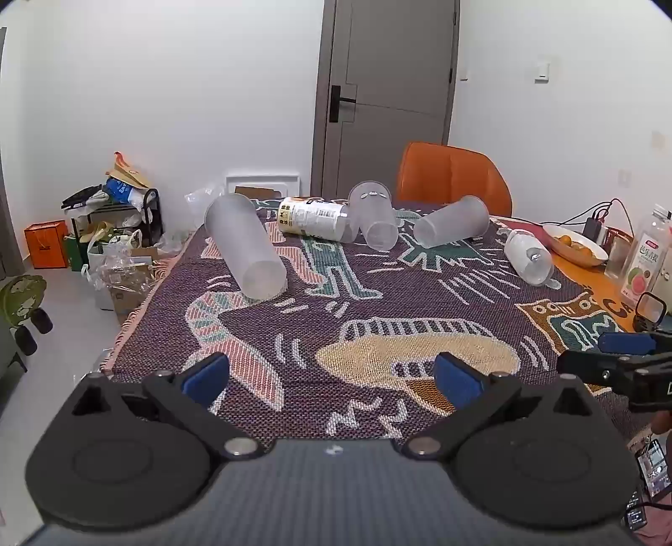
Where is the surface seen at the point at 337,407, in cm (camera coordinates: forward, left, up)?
(23.7, -0.4, -10.2)

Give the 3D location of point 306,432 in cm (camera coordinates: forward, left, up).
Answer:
(21.3, 2.0, -11.4)

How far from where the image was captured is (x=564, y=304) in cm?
39.4

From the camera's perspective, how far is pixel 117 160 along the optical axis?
4.866 feet

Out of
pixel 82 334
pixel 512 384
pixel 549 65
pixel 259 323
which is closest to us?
pixel 512 384

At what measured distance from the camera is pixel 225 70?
1424mm

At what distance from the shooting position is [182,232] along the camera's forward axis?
178.3 centimetres

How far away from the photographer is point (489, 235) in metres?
0.616

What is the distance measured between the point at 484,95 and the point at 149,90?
193.5cm

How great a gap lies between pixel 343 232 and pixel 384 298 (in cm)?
15.3

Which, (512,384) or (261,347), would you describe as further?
(261,347)

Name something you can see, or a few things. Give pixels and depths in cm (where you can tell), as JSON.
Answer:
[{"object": "juice bottle", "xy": [647, 255]}, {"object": "labelled white bottle", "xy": [312, 218], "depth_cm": 48.2}, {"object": "orange chair", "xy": [454, 179], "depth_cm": 101.5}]

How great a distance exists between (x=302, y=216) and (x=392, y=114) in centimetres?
157.2

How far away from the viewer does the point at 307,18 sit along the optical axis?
1330 mm

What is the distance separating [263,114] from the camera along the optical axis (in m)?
1.604

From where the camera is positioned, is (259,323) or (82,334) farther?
(82,334)

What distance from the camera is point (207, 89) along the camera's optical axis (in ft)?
4.804

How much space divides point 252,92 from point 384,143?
2.832ft
